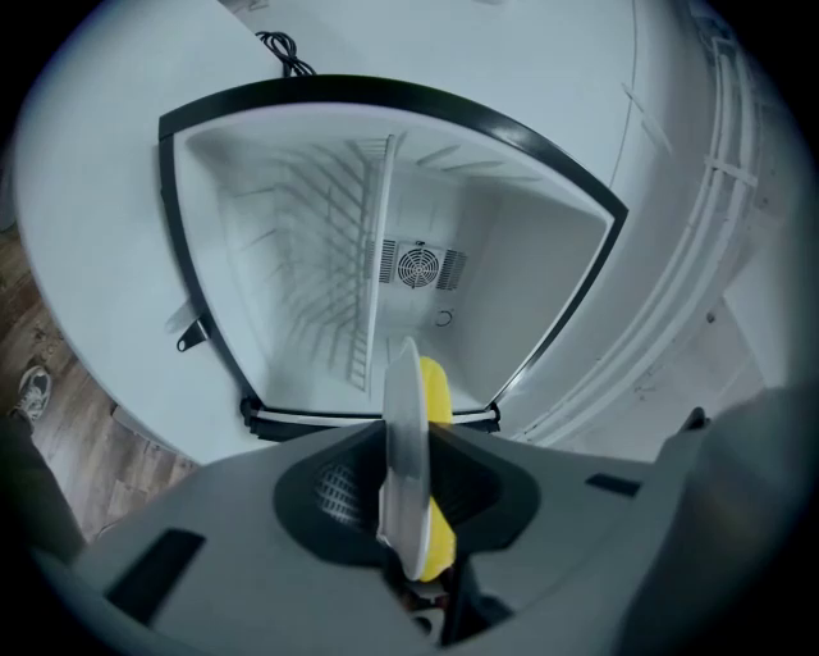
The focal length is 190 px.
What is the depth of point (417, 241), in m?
0.341
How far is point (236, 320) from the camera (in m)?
0.189
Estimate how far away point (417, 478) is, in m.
0.083
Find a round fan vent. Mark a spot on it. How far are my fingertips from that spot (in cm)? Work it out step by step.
Where the fingertips would meet: at (422, 417), depth ≈ 11.0 cm
Round fan vent: at (416, 265), depth ≈ 36.1 cm
Ahead = object depth − fingertip depth = 36.1 − 11.0 = 25.1 cm
Right of the fingertips ≈ 0.7 cm
Down from the fingertips ≈ -17.5 cm
Total distance = √(ahead² + right² + down²) = √(25.1² + 0.7² + (-17.5)²) = 30.6 cm
